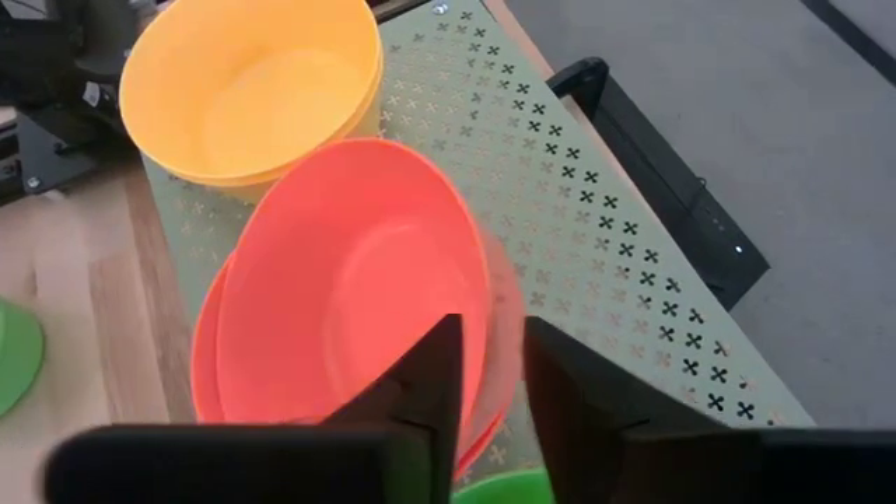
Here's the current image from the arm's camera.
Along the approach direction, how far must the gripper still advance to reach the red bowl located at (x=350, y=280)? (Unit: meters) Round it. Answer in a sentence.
The along-axis distance from the fingertips to the red bowl located at (x=350, y=280) works out to 0.08 meters.

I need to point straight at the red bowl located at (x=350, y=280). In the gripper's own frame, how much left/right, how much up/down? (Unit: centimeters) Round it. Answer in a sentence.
In the gripper's own frame, pointing the fingers straight at the red bowl located at (x=350, y=280) calls for a shift of 5 centimeters to the left and 2 centimeters down.

